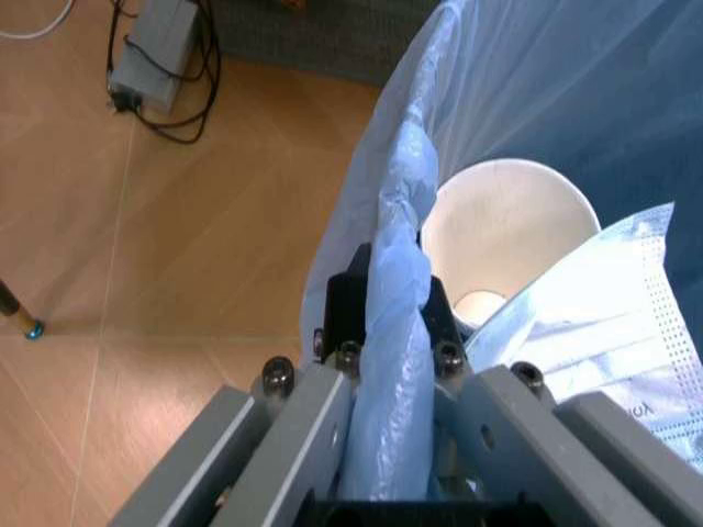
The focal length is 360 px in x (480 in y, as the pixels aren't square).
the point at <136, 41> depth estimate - 89.7 cm
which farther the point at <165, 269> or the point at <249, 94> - The point at <249, 94>
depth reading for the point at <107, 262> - 79.2 cm
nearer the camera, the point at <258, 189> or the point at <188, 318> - The point at <188, 318>
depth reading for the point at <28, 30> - 89.3 cm
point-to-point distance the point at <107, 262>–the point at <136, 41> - 43.5 cm
